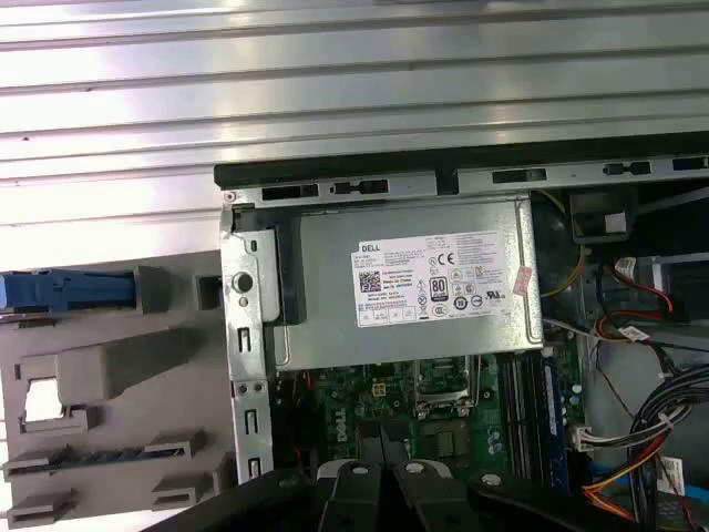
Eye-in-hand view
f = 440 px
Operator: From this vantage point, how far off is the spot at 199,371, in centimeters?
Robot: That's 36.7 centimeters.
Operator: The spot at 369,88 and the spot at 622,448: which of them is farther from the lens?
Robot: The spot at 369,88 is deeper.
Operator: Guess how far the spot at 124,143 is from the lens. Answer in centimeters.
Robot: Approximately 38.1 centimeters.
